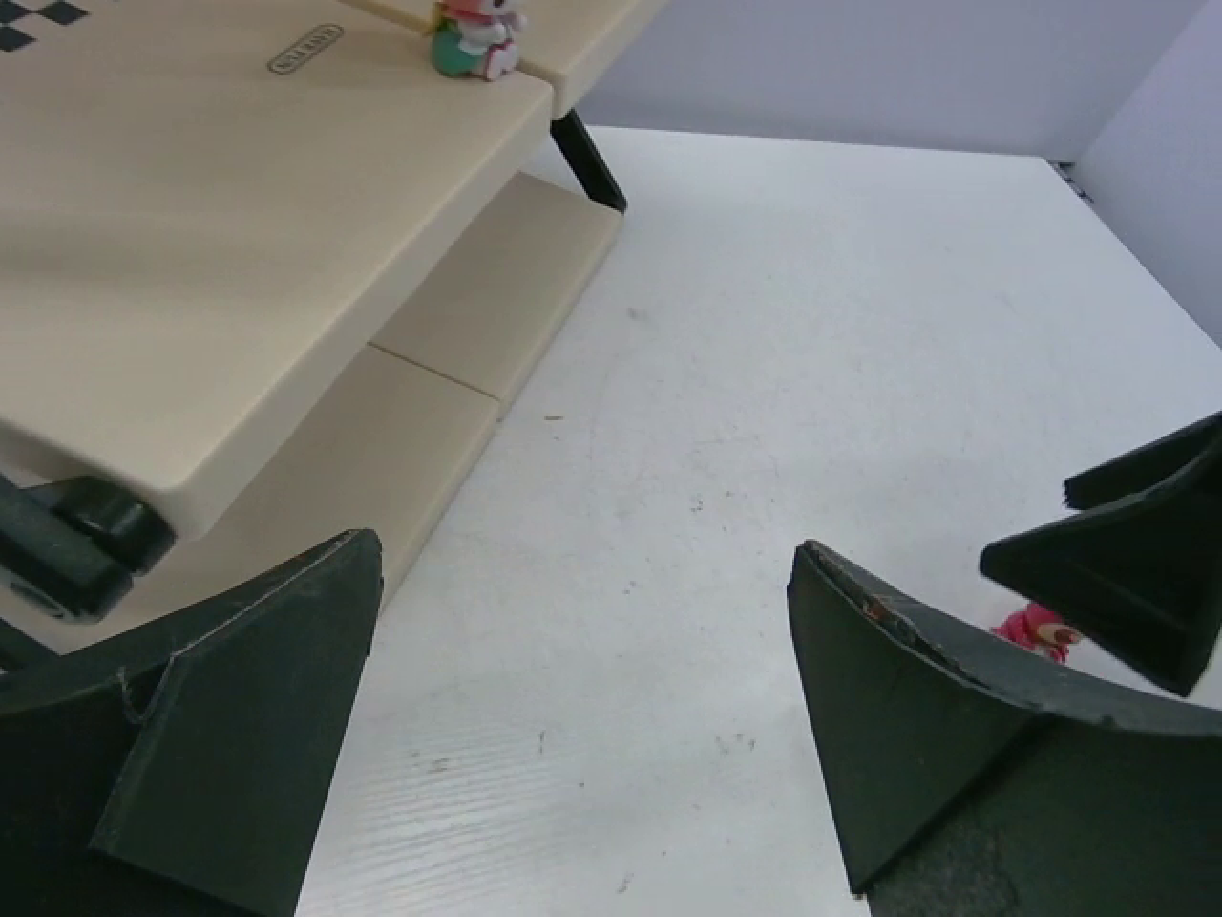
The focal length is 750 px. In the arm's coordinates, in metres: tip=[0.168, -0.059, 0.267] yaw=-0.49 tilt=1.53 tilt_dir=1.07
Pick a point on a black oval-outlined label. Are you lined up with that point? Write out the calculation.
Black oval-outlined label: at (325, 37)
Going straight down, the gripper lands at: (473, 823)
Error right in the image: about -0.106 m
Error up in the image: about 0.233 m
Image right, in the arm's axes = (cos(yaw), sin(yaw)) = (cos(-0.49), sin(-0.49)) = (0.882, -0.471)
Image up, in the arm's axes = (-sin(yaw), cos(yaw)) = (0.471, 0.882)
Move = error right * image right + error up * image up = -0.106 * (0.882, -0.471) + 0.233 * (0.471, 0.882) = (0.016, 0.255) m
New position = tip + move = (0.168, -0.059) + (0.016, 0.255) = (0.184, 0.196) m
Length of the move = sqrt(0.016^2 + 0.255^2) = 0.256 m
Lined up (within 0.02 m)? 0.256 >= 0.02, so no
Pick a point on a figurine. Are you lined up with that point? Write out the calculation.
Figurine: at (472, 33)
Going straight down, the gripper lands at: (473, 823)
Error right in the image: about -0.049 m
Error up in the image: about 0.221 m
Image right, in the arm's axes = (cos(yaw), sin(yaw)) = (cos(-0.49), sin(-0.49)) = (0.882, -0.471)
Image up, in the arm's axes = (-sin(yaw), cos(yaw)) = (0.471, 0.882)
Move = error right * image right + error up * image up = -0.049 * (0.882, -0.471) + 0.221 * (0.471, 0.882) = (0.061, 0.218) m
New position = tip + move = (0.168, -0.059) + (0.061, 0.218) = (0.229, 0.159) m
Length of the move = sqrt(0.061^2 + 0.218^2) = 0.226 m
Lined up (within 0.02 m)? 0.226 >= 0.02, so no
